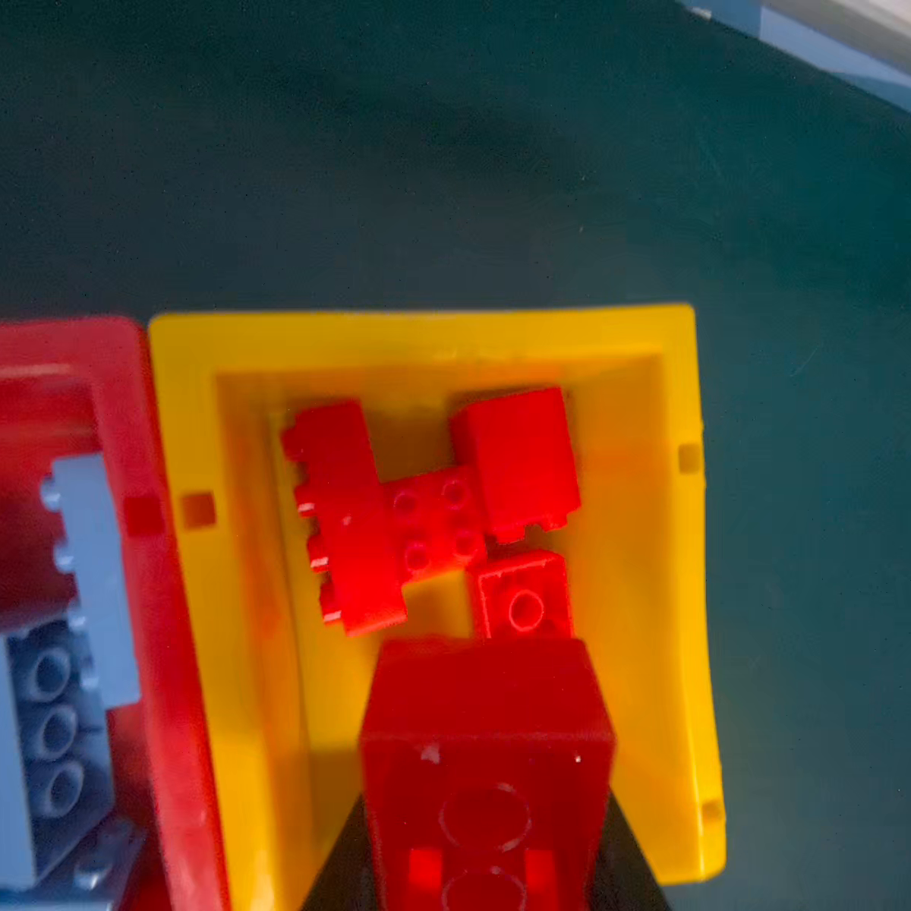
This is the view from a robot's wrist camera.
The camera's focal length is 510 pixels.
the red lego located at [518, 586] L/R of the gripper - right
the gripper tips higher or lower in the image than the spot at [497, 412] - lower
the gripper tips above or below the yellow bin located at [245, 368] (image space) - below
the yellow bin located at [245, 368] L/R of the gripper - left
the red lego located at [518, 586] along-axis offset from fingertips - 0.07m
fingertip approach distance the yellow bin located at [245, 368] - 0.04m
